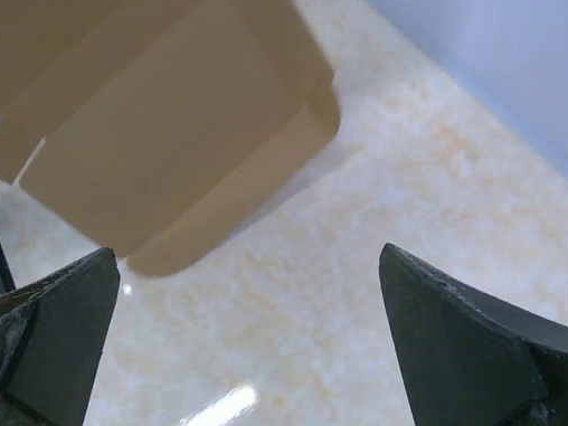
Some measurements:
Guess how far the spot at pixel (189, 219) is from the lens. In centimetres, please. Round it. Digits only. 58
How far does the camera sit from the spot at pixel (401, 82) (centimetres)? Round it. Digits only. 70
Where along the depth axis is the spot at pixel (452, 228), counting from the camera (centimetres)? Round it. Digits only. 58
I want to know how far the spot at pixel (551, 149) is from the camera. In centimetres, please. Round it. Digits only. 64
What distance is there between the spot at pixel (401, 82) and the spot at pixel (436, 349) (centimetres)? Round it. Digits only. 66
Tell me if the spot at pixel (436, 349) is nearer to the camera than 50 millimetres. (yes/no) no
